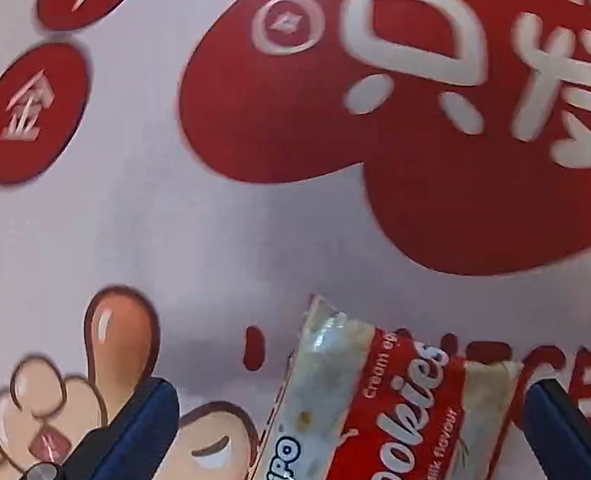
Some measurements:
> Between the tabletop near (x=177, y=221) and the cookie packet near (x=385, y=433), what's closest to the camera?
cookie packet
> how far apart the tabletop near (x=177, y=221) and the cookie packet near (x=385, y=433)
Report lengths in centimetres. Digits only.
9.0
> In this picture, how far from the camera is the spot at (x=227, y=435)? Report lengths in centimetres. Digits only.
12.6
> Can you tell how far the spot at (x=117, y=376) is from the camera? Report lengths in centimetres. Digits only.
12.9
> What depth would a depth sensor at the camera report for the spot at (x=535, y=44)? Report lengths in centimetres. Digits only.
15.3
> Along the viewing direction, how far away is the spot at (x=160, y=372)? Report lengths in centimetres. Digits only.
13.0
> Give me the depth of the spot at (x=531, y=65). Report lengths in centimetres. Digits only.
15.1
